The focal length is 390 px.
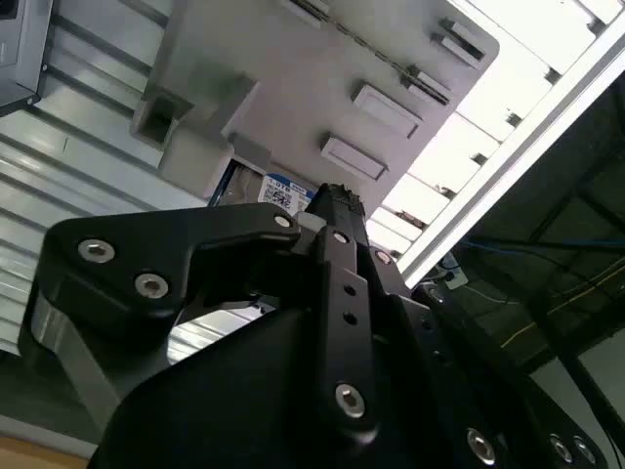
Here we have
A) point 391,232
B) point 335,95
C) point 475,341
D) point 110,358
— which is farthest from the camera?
point 391,232

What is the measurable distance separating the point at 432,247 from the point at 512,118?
13.7 cm

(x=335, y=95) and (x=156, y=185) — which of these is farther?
(x=156, y=185)

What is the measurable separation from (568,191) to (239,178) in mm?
1290

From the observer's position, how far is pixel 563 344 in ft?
4.00

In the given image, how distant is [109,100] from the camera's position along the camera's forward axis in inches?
12.31

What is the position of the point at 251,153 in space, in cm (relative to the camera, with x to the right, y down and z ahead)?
(-4.6, -6.2, 30.5)

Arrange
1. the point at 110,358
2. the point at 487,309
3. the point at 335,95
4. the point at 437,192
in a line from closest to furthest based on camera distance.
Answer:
the point at 110,358 → the point at 335,95 → the point at 437,192 → the point at 487,309

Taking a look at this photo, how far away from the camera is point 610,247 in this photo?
3.445 ft

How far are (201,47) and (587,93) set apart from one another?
0.982 feet

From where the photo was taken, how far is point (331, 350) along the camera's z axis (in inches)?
2.81

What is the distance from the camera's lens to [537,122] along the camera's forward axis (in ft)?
1.04

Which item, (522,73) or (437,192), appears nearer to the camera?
(522,73)

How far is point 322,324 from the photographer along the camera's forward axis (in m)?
0.08

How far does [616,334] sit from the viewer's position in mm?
1466

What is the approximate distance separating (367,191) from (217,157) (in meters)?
0.19

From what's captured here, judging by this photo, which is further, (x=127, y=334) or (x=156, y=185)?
(x=156, y=185)

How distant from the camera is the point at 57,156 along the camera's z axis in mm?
340

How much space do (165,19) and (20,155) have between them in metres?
0.19

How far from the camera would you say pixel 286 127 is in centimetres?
31.4

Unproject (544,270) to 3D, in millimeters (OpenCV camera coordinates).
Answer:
(834, 134, 1372)

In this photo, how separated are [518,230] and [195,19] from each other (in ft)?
4.28

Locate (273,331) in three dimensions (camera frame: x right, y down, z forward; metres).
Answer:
(-0.008, 0.021, 0.081)
